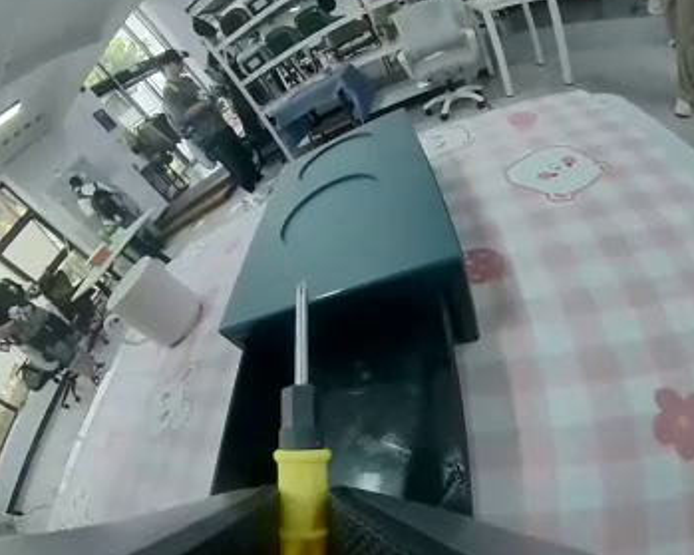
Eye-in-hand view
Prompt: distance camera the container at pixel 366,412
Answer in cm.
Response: 16.3

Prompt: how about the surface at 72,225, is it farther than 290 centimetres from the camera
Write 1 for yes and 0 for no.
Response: 1

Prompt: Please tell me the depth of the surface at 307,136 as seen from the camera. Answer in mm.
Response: 2685

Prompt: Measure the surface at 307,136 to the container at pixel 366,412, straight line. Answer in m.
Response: 2.887

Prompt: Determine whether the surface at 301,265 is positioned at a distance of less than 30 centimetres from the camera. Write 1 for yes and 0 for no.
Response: 1

